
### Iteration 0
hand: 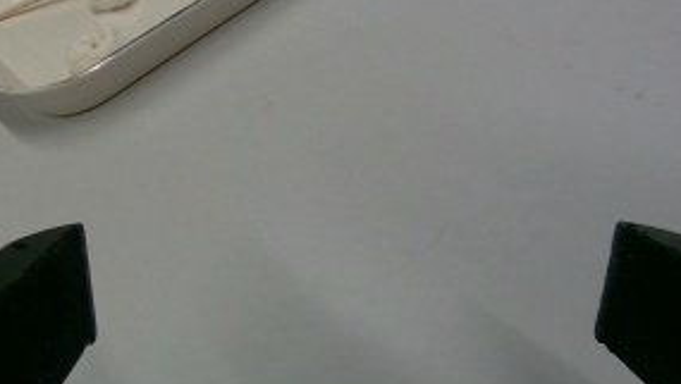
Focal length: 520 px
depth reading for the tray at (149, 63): 7.6 in
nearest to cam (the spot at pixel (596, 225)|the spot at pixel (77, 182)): the spot at pixel (596, 225)
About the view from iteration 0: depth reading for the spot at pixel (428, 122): 6.6 in

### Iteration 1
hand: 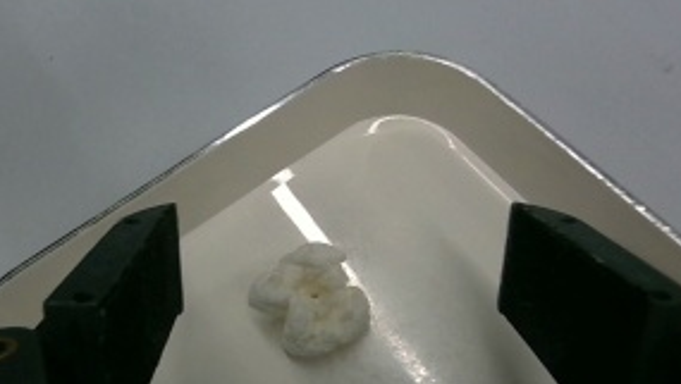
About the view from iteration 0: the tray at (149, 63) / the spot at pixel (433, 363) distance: 5.9 in

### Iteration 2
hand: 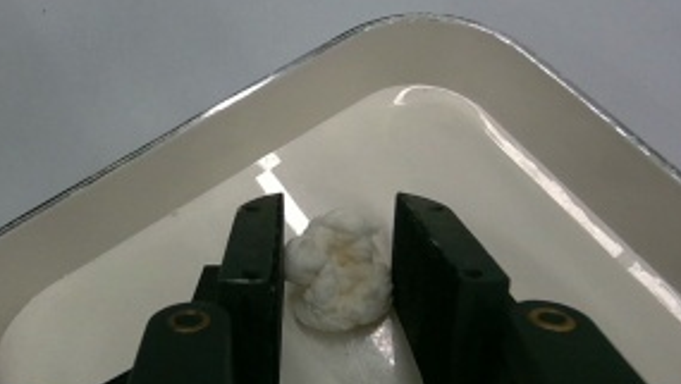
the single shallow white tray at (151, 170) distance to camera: 4.5 in
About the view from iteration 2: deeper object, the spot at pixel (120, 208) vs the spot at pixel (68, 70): the spot at pixel (68, 70)

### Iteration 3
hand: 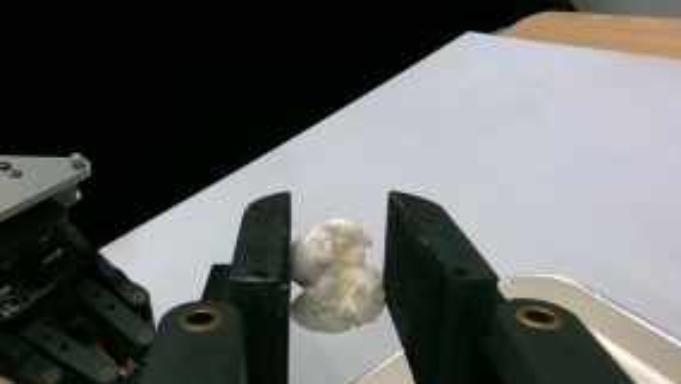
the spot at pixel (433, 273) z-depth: 3.1 in
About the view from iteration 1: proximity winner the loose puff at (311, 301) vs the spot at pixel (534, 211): the spot at pixel (534, 211)

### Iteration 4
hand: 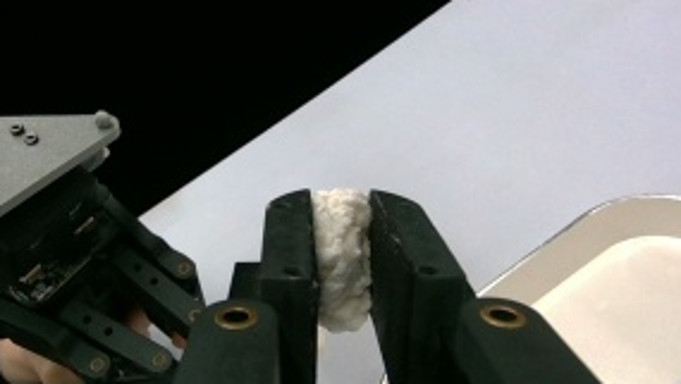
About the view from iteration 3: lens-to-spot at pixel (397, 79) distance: 22.8 in
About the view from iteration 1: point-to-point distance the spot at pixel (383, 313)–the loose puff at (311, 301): 0.8 in
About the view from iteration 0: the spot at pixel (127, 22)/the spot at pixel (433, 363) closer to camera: the spot at pixel (433, 363)
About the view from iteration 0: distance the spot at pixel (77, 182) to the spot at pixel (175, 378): 3.2 in
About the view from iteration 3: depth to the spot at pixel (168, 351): 2.4 in
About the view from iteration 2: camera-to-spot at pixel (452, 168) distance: 5.0 in
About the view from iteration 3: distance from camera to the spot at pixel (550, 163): 14.5 in
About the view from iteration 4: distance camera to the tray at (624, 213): 8.9 in
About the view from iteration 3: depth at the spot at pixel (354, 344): 11.8 in
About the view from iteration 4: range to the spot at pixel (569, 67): 13.7 in
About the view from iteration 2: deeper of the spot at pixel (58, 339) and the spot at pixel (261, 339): the spot at pixel (58, 339)
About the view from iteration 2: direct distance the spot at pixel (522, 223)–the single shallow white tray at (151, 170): 3.3 in
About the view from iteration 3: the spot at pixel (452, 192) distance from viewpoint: 15.0 in
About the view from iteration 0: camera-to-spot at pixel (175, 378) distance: 4.7 in
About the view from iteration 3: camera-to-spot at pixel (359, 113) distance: 21.4 in
